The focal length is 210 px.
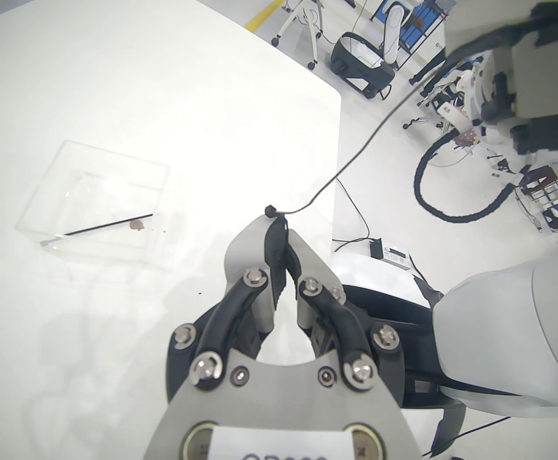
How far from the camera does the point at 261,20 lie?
1.963 m

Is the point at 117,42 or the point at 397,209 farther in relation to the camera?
the point at 397,209

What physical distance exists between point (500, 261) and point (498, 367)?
109.89 inches

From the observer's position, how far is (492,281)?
1.057 feet

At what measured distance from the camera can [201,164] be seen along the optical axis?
0.915ft

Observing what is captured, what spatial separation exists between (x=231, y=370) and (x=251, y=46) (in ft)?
2.046

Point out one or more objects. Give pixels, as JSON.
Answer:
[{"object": "thin black zip tie", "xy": [349, 162]}, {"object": "clear shallow tray", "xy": [108, 174]}, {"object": "spare black zip tie", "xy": [104, 225]}]

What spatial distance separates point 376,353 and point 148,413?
0.200 meters

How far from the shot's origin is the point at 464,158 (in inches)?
116.56

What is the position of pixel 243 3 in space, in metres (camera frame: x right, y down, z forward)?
(-0.420, -2.309, 1.968)

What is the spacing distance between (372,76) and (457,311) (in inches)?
94.46

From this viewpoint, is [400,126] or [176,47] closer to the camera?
[176,47]

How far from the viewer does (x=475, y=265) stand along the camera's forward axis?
1.882 meters

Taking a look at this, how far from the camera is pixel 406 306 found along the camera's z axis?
0.653 m

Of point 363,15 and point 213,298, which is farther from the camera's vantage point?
point 363,15

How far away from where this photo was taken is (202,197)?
260mm

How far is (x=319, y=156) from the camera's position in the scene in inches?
16.03

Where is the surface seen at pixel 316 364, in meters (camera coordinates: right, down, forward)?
(0.010, 0.041, 0.063)
